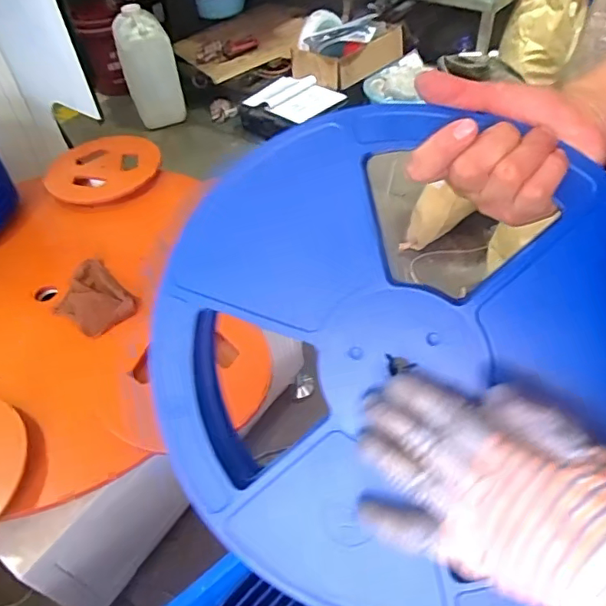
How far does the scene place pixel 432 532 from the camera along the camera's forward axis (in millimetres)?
301

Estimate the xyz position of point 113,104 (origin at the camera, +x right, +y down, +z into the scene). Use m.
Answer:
(-0.867, -0.910, 2.328)

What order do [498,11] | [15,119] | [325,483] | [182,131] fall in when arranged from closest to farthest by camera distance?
[325,483]
[15,119]
[498,11]
[182,131]

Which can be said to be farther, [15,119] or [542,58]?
[542,58]

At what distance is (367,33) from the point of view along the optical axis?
90.55 inches

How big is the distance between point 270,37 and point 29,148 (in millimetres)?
1570

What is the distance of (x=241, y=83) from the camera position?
2465mm

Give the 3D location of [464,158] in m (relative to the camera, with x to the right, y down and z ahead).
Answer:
(0.093, -0.083, 0.298)

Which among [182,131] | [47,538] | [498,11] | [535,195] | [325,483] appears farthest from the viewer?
[182,131]

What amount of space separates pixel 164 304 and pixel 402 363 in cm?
15.9

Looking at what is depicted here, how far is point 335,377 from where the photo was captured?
32.6 centimetres

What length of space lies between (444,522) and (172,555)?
1.025 metres

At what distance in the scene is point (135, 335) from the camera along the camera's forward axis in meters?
0.909

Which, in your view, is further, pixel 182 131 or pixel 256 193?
pixel 182 131

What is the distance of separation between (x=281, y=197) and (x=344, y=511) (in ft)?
0.679

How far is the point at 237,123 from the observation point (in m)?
2.364

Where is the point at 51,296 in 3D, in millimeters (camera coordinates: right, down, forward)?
(-505, -13, 1022)

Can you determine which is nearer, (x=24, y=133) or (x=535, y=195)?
(x=535, y=195)

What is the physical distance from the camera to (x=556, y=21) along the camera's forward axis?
2.077 metres

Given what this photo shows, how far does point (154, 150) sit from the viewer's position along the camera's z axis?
4.189ft

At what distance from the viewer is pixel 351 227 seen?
13.15 inches

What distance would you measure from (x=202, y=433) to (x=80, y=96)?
3.898 ft

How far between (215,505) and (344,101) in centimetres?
211.7
